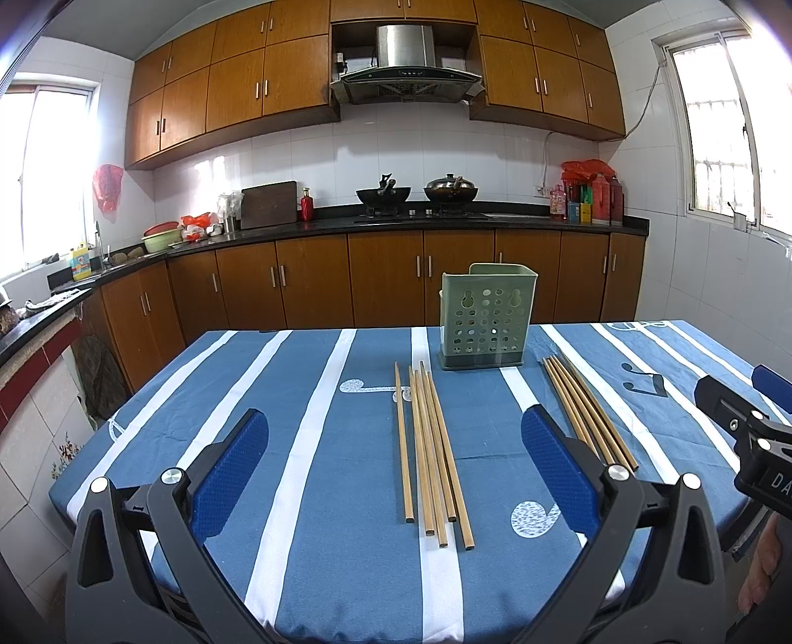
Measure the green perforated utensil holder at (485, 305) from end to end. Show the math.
Real size ≈ 15.7 cm
Endpoints: (488, 263), (489, 367)
Apparent size = sqrt((489 - 488)^2 + (367 - 263)^2) = 104 px
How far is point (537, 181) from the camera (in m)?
1.915
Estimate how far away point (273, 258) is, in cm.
149.7
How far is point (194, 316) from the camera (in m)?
1.594
